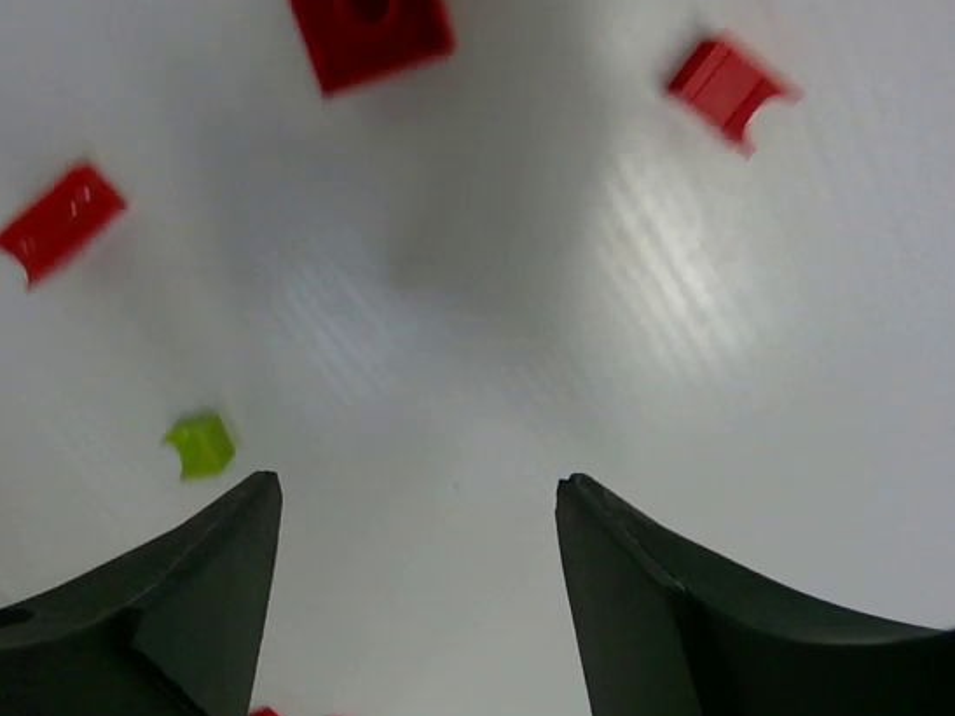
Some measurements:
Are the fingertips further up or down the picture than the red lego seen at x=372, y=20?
down
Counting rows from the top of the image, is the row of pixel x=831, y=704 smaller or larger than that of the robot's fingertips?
larger
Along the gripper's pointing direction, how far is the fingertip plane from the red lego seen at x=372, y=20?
around 7.7 centimetres
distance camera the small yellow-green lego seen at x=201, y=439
around 21.9 centimetres
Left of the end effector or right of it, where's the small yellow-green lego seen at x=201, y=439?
left
